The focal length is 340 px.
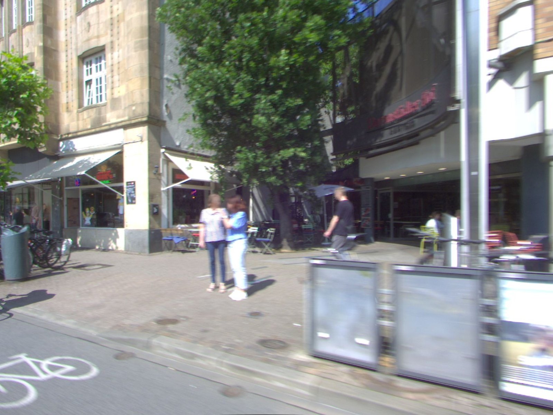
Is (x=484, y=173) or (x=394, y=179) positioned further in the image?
(x=394, y=179)

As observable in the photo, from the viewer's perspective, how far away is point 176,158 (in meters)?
11.7

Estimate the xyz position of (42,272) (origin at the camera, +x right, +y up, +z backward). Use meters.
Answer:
(-5.56, -1.48, -7.78)

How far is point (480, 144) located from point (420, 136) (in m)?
4.61

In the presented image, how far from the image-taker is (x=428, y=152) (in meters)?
10.3

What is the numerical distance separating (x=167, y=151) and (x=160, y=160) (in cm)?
43

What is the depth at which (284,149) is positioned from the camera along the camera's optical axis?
1029cm

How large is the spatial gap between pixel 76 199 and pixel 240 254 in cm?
1178

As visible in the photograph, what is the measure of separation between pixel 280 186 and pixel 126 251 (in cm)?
561

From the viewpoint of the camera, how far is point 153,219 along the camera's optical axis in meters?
11.2

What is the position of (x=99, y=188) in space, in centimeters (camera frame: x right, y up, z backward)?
(-732, 74, -1374)

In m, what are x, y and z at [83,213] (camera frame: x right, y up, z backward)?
(-7.60, -0.25, -13.04)

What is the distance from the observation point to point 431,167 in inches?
431

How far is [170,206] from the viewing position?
11.8 meters

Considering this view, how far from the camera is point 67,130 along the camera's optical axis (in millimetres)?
13471

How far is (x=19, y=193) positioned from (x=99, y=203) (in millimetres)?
6562

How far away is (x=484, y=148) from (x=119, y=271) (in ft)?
26.2

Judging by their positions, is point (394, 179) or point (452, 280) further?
point (394, 179)

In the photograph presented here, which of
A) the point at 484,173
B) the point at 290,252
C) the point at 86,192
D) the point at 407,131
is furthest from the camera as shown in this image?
the point at 86,192

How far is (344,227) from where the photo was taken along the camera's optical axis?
678 cm

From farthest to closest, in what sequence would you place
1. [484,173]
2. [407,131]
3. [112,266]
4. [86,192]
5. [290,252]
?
[86,192] > [290,252] > [407,131] > [112,266] > [484,173]

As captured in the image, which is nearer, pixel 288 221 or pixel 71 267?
pixel 71 267

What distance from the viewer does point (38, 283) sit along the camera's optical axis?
6868 millimetres
